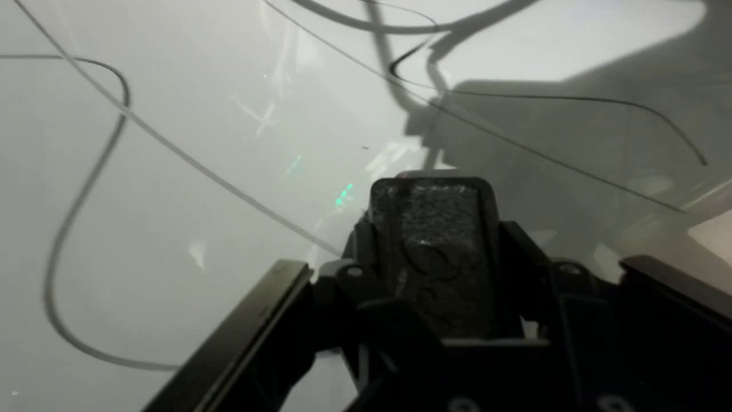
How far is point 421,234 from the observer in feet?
0.525

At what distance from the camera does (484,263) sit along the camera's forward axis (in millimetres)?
155

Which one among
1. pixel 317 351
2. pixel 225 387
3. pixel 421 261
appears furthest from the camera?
pixel 421 261

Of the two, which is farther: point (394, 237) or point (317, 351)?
point (394, 237)

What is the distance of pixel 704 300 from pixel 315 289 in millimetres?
103

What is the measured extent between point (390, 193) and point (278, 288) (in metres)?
0.068

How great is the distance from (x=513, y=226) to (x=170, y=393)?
0.411 ft

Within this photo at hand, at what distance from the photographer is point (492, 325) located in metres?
0.145

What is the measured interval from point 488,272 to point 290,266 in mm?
75

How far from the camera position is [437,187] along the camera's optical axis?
0.166 m

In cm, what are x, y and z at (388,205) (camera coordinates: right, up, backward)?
(0.9, 0.0, -16.4)

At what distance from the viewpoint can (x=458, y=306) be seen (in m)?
0.149

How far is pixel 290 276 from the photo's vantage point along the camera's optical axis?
0.117 m

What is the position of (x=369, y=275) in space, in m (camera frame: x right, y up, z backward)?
(0.001, -0.020, -0.122)

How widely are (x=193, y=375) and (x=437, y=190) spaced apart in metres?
0.111

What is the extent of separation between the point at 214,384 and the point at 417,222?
9.8 cm

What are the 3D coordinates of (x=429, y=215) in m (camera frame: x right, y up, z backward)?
(0.025, -0.004, -0.162)

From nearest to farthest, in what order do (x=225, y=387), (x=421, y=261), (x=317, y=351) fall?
(x=225, y=387) → (x=317, y=351) → (x=421, y=261)

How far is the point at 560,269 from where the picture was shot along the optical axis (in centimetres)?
12.6

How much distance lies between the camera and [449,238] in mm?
160

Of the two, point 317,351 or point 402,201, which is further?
point 402,201

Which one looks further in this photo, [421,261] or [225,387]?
[421,261]

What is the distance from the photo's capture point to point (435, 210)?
16.3 cm
